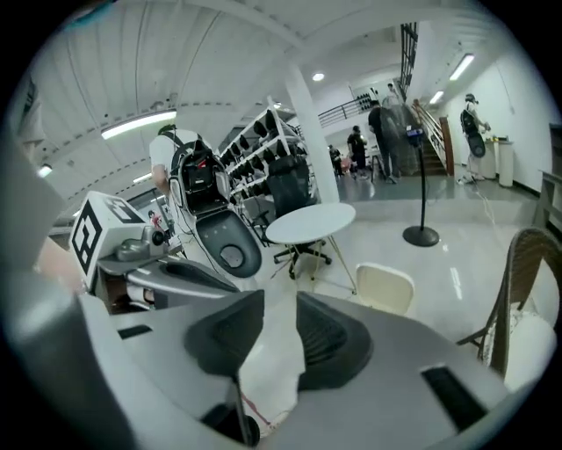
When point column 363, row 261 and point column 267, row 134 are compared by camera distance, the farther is point column 267, row 134.
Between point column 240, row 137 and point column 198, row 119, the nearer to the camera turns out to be point column 240, row 137.
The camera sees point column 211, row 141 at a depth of 12 feet.
